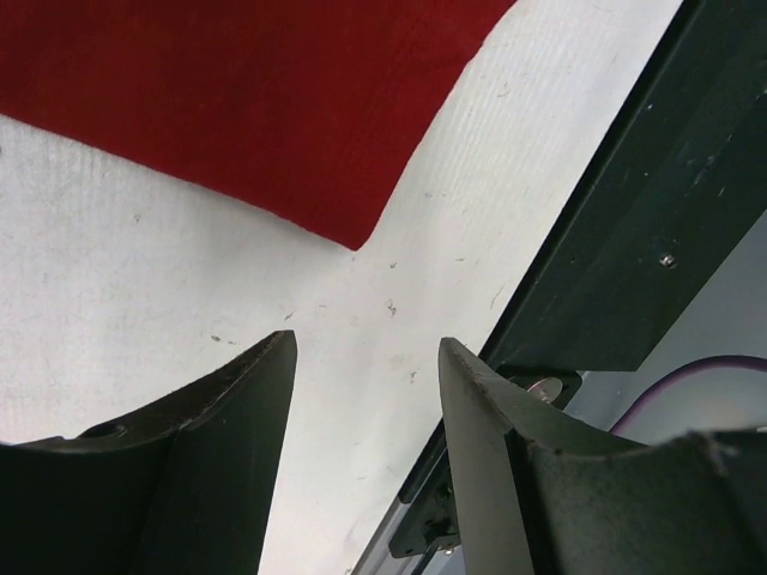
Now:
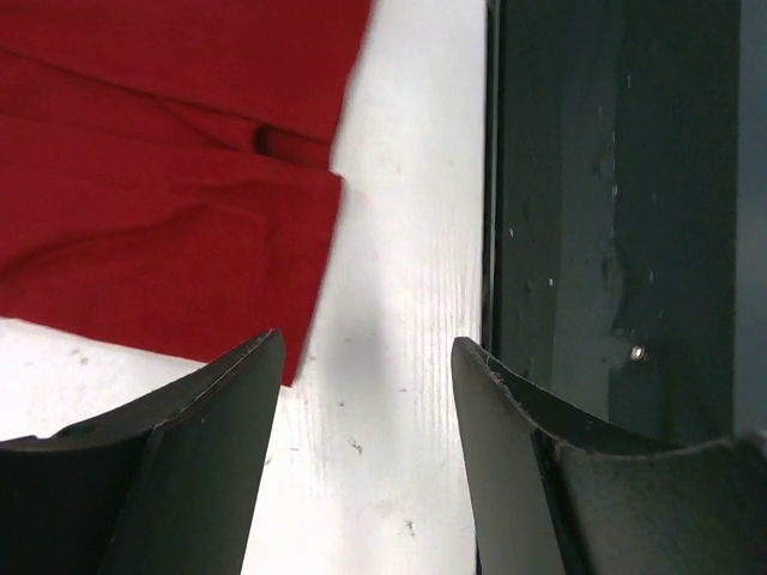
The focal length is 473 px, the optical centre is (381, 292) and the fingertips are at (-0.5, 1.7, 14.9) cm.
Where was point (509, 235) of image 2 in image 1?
[646, 108]
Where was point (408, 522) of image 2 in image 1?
[411, 373]
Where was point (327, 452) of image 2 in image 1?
[360, 311]
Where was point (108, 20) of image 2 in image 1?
out of view
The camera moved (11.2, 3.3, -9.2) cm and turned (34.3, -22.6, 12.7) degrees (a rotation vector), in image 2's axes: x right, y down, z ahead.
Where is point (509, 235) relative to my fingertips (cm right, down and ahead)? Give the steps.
In image 1: (646, 108)
Lens distortion: small
Corrected for the turn = (646, 108) rotated by (-34.3, 22.6, -12.7) degrees = (898, 300)
Shift in x = 898 − 509 = 389 px
Pixels from centre = 898 − 381 = 517 px
Depth = (focal length × move right − pixels from centre × move ahead) / shift = (473 × 11.2 − 517 × (-9.2)) / 389 = (5297.6 − (-4756.4)) / 389 = 10054 / 389 = 25.8 cm
Right of the camera = (x − centre x) × depth / focal length = (509 − 381) × 25.8 / 473 = 7.0 cm
Down from the camera = (y − centre y) × depth / focal length = (235 − 292) × 25.8 / 473 = -3.1 cm
Offset = (right, down, depth) − fingertips = (7.0, -3.1, 25.8) − (-0.5, 1.7, 14.9) = (7.5, -4.8, 10.9) cm
If I closed now, would that point be between the fingertips? no
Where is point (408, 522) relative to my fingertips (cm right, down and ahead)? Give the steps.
In image 1: (411, 373)
Lens distortion: small
Corrected for the turn = (411, 373) rotated by (-34.3, 22.6, -12.7) degrees = (749, 753)
Shift in x = 749 − 408 = 341 px
Pixels from centre = 749 − 381 = 368 px
Depth = (focal length × move right − pixels from centre × move ahead) / shift = (473 × 11.2 − 368 × (-9.2)) / 341 = (5297.6 − (-3385.6)) / 341 = 8683.2 / 341 = 25.5 cm
Right of the camera = (x − centre x) × depth / focal length = (408 − 381) × 25.5 / 473 = 1.5 cm
Down from the camera = (y − centre y) × depth / focal length = (522 − 292) × 25.5 / 473 = 12.4 cm
Offset = (right, down, depth) − fingertips = (1.5, 12.4, 25.5) − (-0.5, 1.7, 14.9) = (2.0, 10.7, 10.6) cm
If I closed now, would that point be between the fingertips? no
